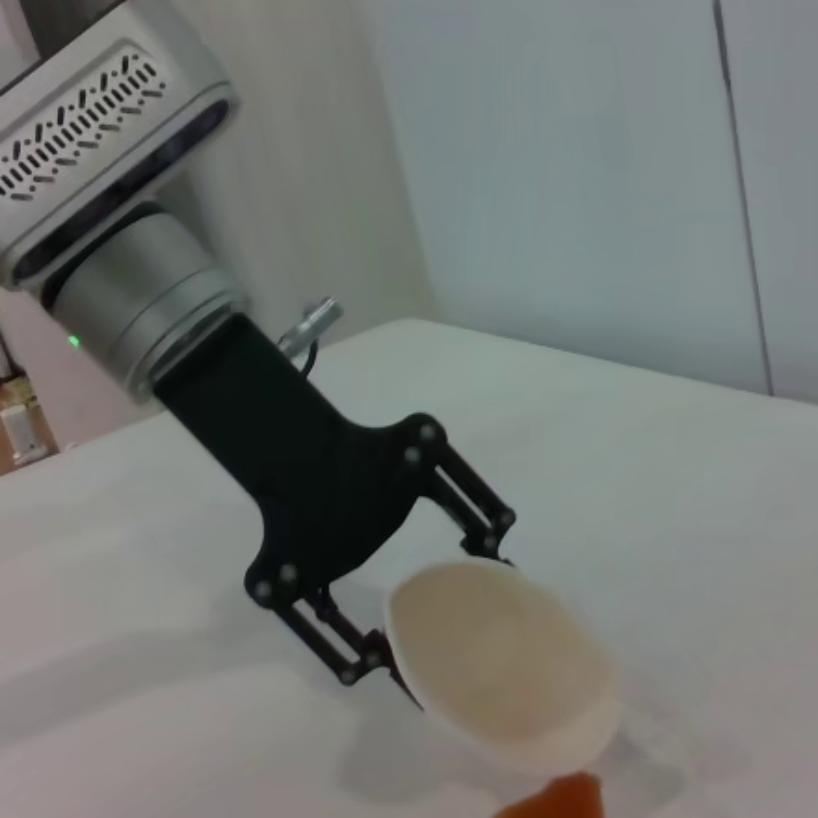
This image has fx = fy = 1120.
Please tell me the depth of the cup at pixel (504, 660) as seen from the camera. In centimeters, please. -> Roughly 37.3 centimetres
Would you say the cup at pixel (504, 660) is wider than 3 centimetres? -> Yes
I need the length of the cup at pixel (504, 660). In centimeters, please. -> Roughly 8.3 centimetres
